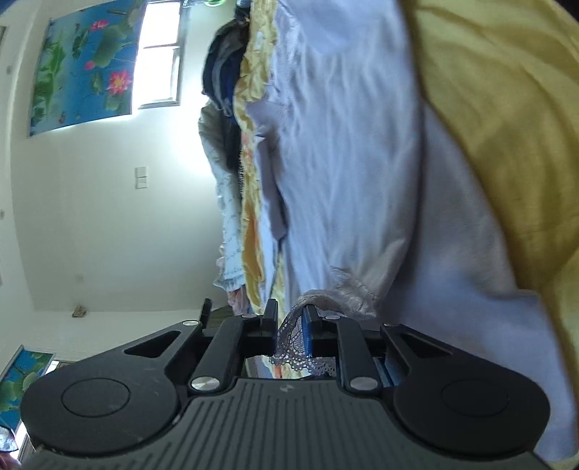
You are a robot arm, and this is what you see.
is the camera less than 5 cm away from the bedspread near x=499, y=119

no

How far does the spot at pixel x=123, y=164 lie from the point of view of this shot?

178.7 cm

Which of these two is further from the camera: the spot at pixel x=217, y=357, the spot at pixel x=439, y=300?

the spot at pixel x=439, y=300

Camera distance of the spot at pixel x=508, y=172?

7.1 cm

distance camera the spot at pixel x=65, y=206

170.0 cm

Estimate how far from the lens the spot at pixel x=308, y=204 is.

26.8 cm

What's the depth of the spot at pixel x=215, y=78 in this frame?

63.5 cm

